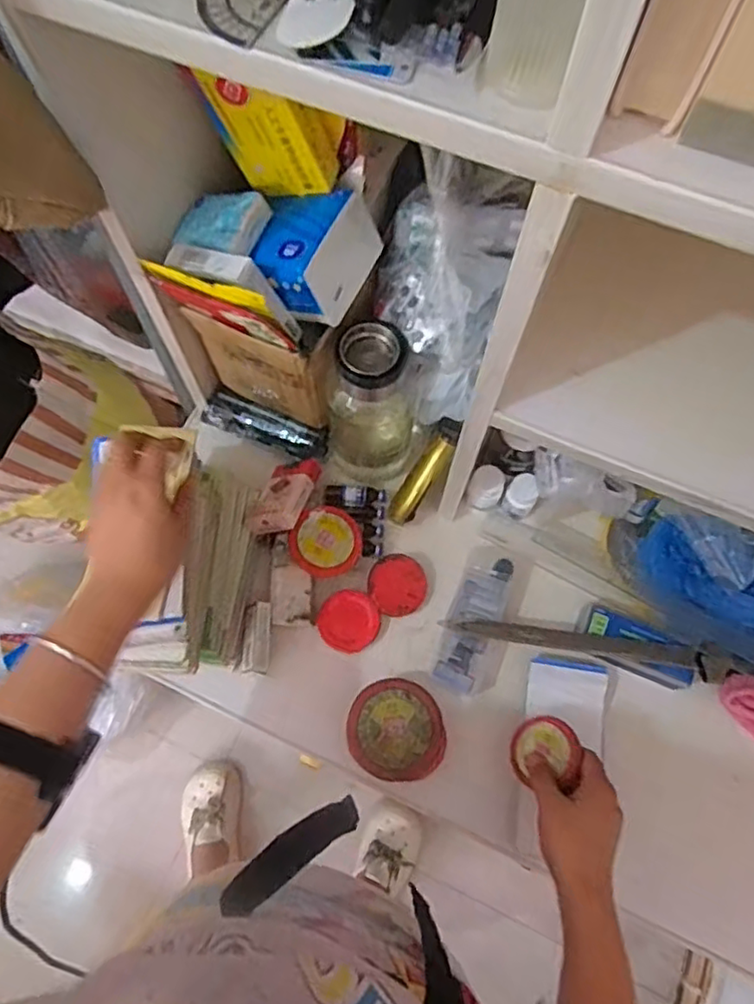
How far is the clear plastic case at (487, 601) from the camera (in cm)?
65.7
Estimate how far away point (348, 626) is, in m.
0.65
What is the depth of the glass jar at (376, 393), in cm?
65.0
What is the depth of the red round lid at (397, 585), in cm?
66.7
